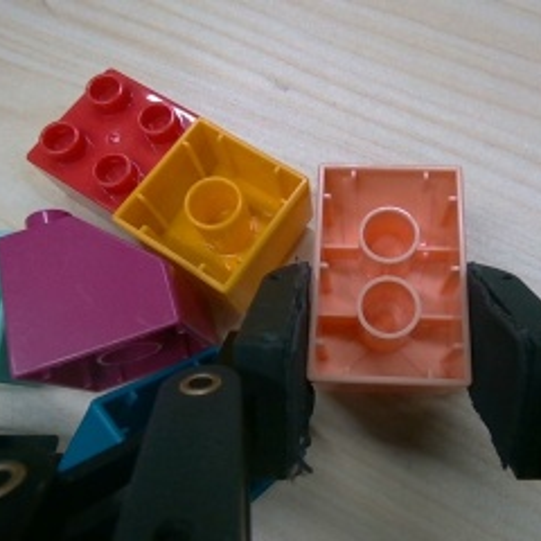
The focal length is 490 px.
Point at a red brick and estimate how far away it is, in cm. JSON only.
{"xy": [104, 129], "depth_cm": 11.9}
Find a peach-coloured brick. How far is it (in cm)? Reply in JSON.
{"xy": [388, 291], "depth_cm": 8.9}
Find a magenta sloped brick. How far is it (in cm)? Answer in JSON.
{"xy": [82, 289], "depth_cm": 9.3}
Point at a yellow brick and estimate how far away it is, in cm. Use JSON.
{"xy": [213, 213], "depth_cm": 11.5}
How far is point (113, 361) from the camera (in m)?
0.102
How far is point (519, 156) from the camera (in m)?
0.138
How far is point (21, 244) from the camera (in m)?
0.095
